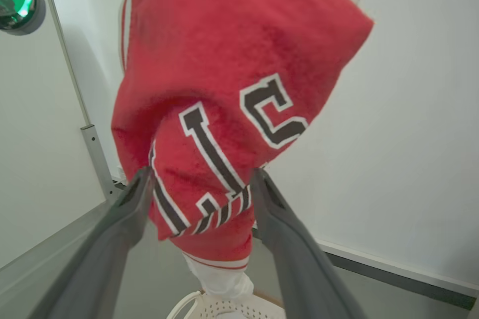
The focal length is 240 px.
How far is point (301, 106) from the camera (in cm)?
10.9
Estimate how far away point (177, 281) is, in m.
0.69
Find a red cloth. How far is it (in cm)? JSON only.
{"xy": [249, 31], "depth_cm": 9.4}
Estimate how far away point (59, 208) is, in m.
0.81
